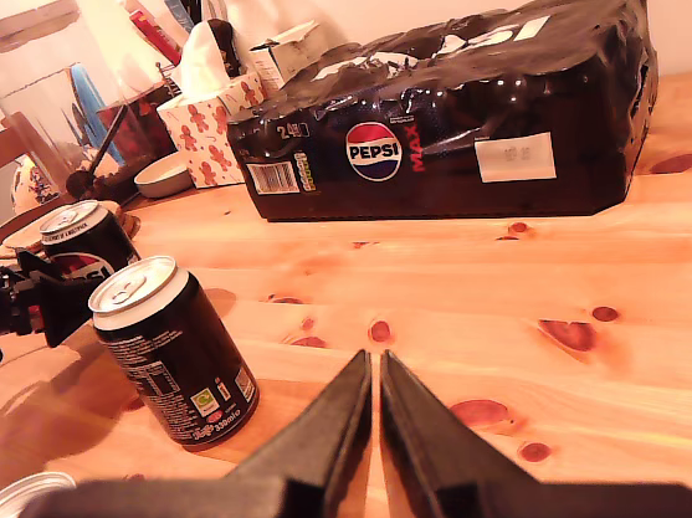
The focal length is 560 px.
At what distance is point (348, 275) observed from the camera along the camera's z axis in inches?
19.34

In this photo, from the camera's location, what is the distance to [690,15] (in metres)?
0.58

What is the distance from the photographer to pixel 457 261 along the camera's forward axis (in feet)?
1.48

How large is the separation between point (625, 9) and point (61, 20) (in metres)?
0.74

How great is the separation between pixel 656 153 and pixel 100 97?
79.9cm

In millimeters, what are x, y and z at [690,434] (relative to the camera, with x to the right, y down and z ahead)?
(164, 83, 264)

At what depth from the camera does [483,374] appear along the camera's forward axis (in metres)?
0.34

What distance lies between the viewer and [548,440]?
0.945ft

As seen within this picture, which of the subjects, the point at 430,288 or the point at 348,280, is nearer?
the point at 430,288

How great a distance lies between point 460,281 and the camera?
0.43 m

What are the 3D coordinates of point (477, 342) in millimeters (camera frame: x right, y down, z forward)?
(86, 54, 366)

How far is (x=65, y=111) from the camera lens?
869mm

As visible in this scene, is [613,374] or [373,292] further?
[373,292]

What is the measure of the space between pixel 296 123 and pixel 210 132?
0.25 m

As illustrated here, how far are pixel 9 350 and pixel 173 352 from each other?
0.36m

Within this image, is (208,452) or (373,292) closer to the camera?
(208,452)

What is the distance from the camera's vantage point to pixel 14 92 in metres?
0.82

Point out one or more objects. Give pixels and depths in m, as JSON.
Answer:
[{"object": "glossy shrink-wrapped multipack", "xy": [457, 111], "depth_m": 0.450}]
